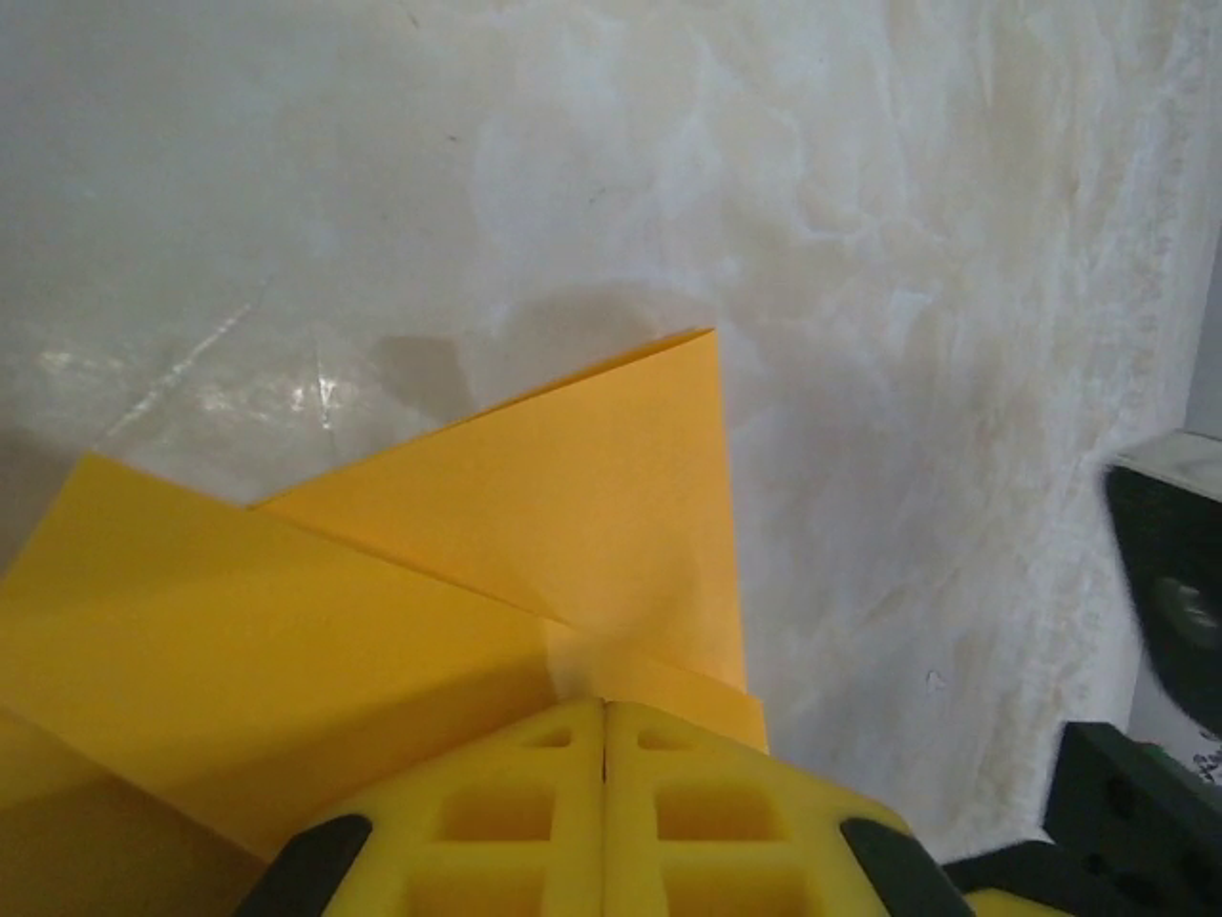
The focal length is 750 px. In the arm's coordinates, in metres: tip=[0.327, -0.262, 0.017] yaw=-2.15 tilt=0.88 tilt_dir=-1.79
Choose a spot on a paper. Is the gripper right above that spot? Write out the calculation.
Paper: pixel (573, 499)
Where the gripper would land: (579, 727)
Gap right in the picture ~ -0.003 m
Gap up in the picture ~ 0.030 m
Picture right, in the arm's axes = (cos(yaw), sin(yaw)) = (cos(-2.15), sin(-2.15)) = (-0.547, -0.837)
Picture up, in the arm's axes = (-sin(yaw), cos(yaw)) = (0.837, -0.547)
Move = gap right * picture right + gap up * picture up = -0.003 * (-0.547, -0.837) + 0.030 * (0.837, -0.547) = (0.027, -0.014) m
New position = tip + move = (0.327, -0.262) + (0.027, -0.014) = (0.354, -0.276) m
Length of the move = sqrt(0.027**2 + (-0.014)**2) = 0.030 m
Lined up (within 0.02 m)? 0.030 >= 0.02, so no
